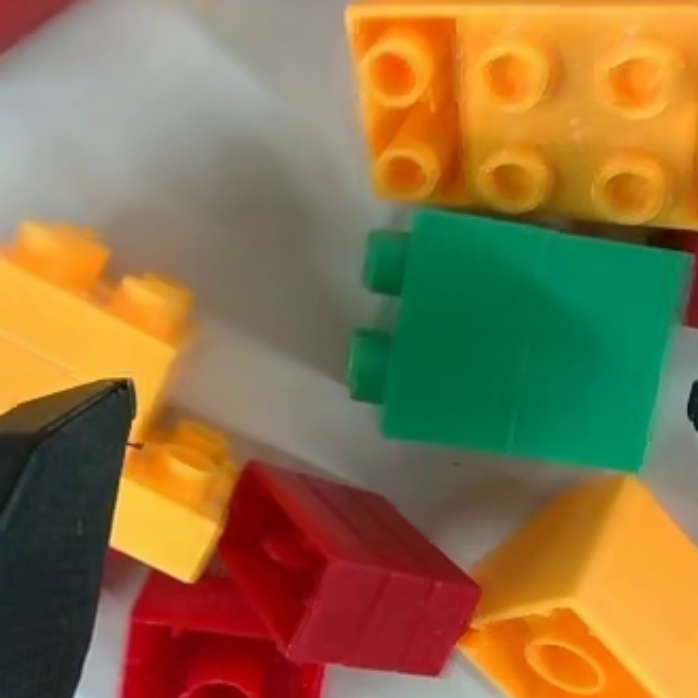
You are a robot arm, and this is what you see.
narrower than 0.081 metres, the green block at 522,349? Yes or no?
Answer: yes
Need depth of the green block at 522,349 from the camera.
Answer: 4.5 inches
